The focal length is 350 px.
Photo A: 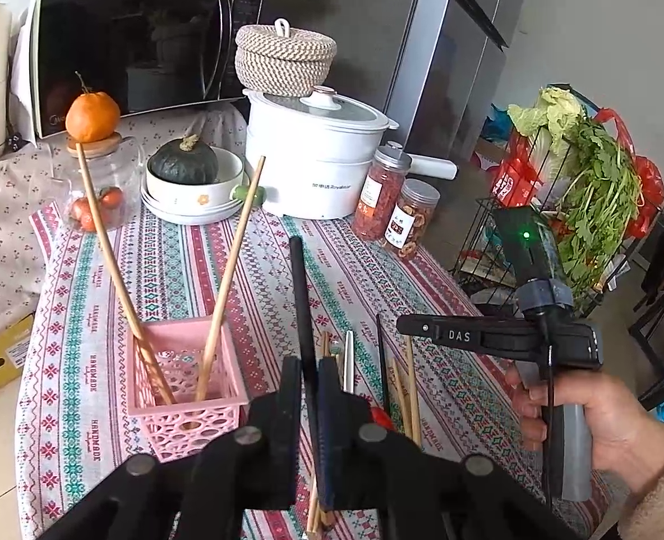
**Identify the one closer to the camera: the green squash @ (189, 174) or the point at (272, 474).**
the point at (272, 474)

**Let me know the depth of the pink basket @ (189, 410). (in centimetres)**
18.3 cm

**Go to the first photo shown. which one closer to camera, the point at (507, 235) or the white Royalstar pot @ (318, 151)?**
the point at (507, 235)

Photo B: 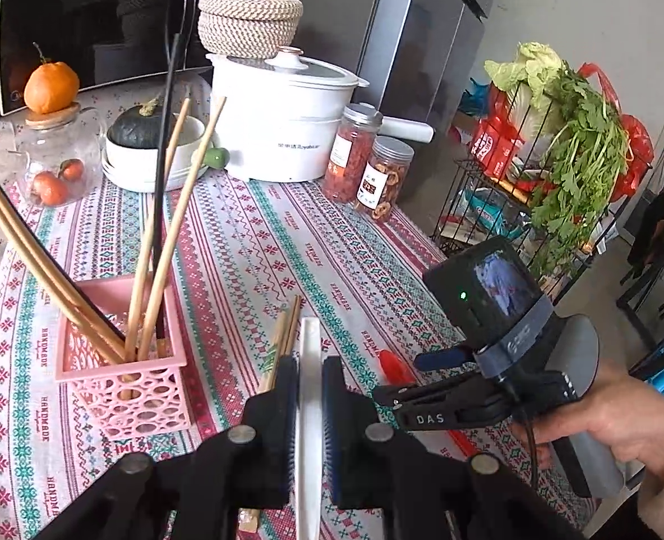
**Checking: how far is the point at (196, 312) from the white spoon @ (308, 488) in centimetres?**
24.5 cm

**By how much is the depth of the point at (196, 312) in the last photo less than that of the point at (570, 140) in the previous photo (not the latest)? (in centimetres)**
9.9 cm

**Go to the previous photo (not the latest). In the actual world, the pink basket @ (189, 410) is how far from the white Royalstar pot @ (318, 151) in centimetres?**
38.9 cm

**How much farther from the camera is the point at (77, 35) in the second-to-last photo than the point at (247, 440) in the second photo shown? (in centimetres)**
24.5 cm

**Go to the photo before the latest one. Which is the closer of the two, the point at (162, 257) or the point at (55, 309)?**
the point at (55, 309)

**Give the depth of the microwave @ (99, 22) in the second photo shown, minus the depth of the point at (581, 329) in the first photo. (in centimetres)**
18.8 cm

